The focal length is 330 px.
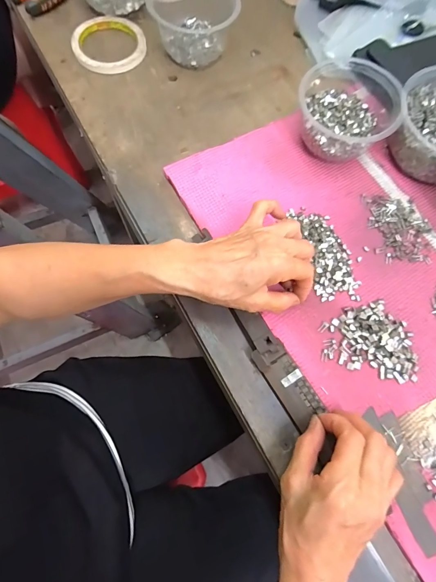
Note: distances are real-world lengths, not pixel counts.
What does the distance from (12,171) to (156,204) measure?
520 millimetres

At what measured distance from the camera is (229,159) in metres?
0.39

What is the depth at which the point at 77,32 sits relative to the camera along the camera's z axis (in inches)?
17.55

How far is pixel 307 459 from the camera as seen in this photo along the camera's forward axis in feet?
0.87

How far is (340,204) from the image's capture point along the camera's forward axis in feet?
1.28

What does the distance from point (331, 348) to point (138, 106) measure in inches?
15.10

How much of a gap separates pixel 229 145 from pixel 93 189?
87.7 centimetres

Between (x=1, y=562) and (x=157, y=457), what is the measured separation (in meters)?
0.30

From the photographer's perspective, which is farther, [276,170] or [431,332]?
[276,170]

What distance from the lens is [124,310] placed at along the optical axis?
84.6 centimetres

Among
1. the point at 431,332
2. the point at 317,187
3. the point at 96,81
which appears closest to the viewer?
the point at 431,332

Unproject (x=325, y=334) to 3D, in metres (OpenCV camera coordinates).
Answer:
(0.111, 0.045, 0.338)

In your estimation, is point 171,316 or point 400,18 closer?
point 400,18

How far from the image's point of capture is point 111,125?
1.361 feet

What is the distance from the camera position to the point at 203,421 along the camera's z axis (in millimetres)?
510

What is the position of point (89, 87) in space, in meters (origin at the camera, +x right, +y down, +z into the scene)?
(-0.171, -0.270, 0.434)

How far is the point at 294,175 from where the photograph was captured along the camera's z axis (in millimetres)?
394

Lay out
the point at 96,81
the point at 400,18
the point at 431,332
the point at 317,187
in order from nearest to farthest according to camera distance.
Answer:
the point at 431,332
the point at 317,187
the point at 96,81
the point at 400,18

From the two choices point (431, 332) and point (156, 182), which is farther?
point (156, 182)

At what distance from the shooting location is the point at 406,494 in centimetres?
29.7

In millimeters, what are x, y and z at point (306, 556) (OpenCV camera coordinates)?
(62, 186, 229)

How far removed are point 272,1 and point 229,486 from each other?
0.75m

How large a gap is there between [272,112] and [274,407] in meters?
0.37
